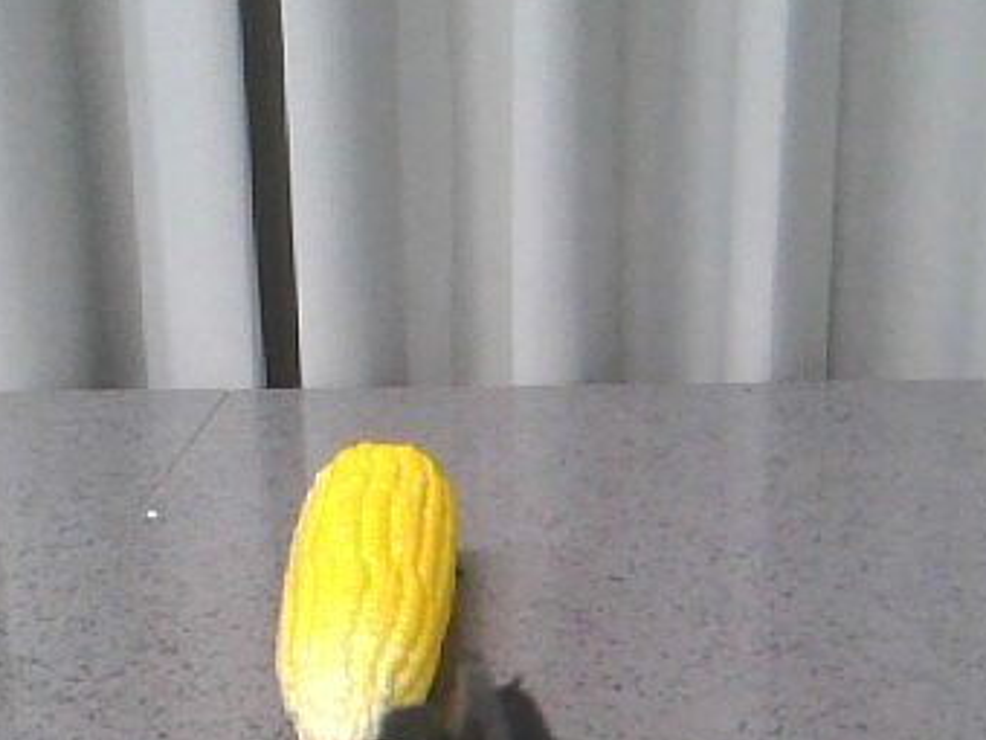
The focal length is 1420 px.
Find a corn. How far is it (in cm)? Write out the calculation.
Pixel: (369, 587)
Endpoints: (285, 598), (446, 618)
Span in pixels = sqrt((446 - 285)^2 + (618 - 598)^2) = 162 px
Real span ≈ 4.4 cm
Distance from the camera = focal length * real span / span in pixels = 1420 * 4.4 / 162 = 38.6 cm
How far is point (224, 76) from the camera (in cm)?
72.5
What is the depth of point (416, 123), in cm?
74.3
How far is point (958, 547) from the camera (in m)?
0.512
